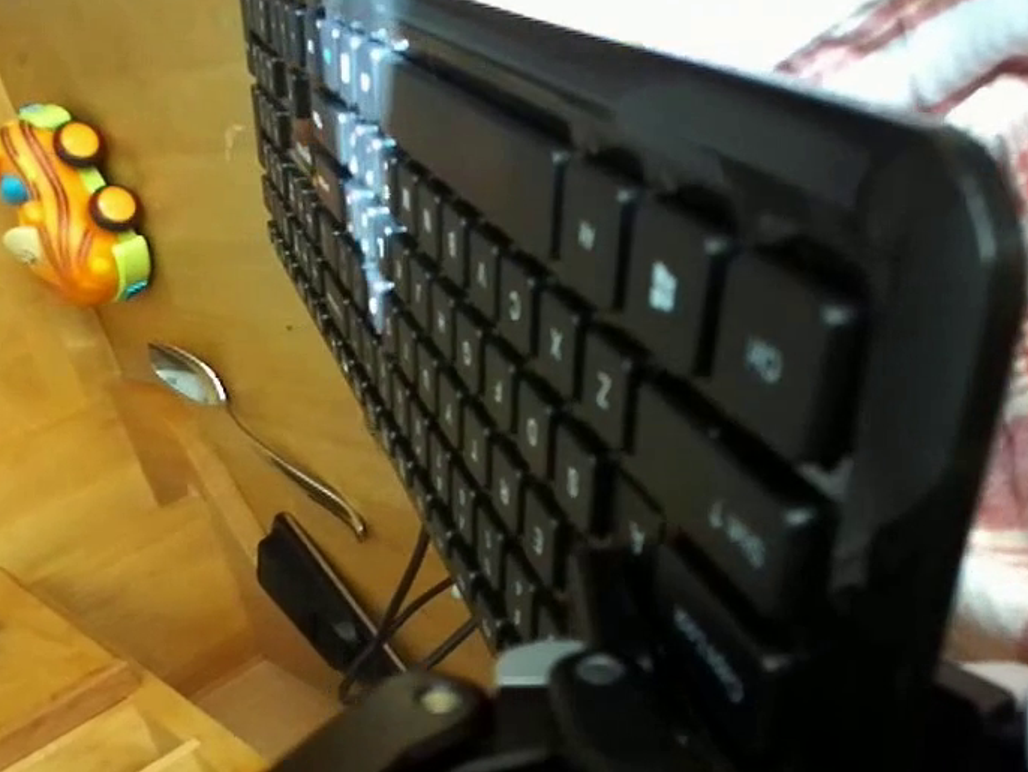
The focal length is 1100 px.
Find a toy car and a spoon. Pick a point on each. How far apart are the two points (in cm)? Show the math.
Toy car: at (72, 207), depth ≈ 66.1 cm
Spoon: at (191, 375), depth ≈ 70.6 cm
Offset across the image ≈ 11.2 cm
Depth offset = 70.6 − 66.1 = 4.5 cm
Straight-line distance = √(offset across the image² + depth offset²) = √(11.2² + 4.5²) = 12.1 cm
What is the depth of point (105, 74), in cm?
62.0
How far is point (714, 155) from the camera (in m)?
0.115
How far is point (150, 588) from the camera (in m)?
0.783
